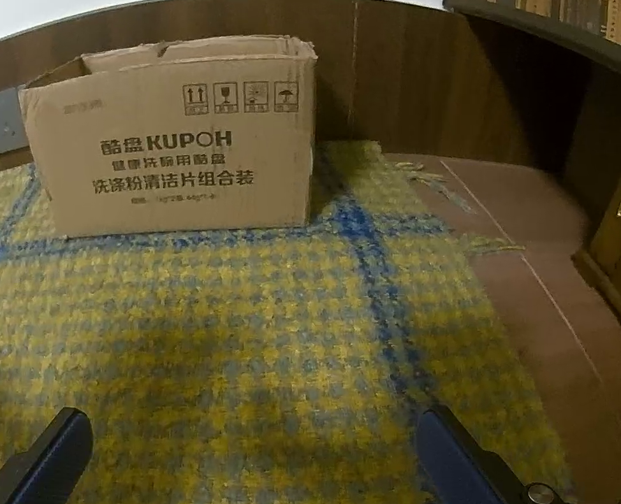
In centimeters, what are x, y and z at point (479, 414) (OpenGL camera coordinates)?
(10.6, -9.4, -21.1)

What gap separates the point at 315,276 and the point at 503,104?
41.6 centimetres

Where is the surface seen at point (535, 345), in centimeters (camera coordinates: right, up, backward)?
(18.3, -6.8, -27.3)

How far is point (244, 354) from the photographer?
0.236 metres

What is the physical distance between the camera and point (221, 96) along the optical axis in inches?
10.29

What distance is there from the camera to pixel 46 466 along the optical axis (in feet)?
0.203

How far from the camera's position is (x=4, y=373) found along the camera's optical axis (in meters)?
0.200

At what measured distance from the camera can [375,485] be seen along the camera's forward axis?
175mm

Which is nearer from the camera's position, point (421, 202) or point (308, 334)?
point (308, 334)

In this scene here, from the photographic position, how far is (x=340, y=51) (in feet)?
1.401

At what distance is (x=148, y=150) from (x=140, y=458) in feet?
0.719

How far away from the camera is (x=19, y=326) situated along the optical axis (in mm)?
233

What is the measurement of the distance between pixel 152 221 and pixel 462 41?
0.434 m

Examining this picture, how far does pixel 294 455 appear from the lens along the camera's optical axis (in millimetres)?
186

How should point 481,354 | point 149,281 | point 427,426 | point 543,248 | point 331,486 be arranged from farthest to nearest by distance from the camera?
point 543,248 > point 149,281 > point 481,354 > point 331,486 > point 427,426

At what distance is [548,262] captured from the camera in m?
0.365

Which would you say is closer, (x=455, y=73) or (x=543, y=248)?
(x=543, y=248)

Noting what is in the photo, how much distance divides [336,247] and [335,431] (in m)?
0.159

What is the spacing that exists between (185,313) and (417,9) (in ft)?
1.410

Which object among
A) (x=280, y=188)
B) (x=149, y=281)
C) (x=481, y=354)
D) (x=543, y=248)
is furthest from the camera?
(x=543, y=248)

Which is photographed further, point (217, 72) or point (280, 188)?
point (280, 188)

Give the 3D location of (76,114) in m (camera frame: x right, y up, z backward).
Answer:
(-0.171, 0.111, -0.248)

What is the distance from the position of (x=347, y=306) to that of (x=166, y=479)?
16.5 cm
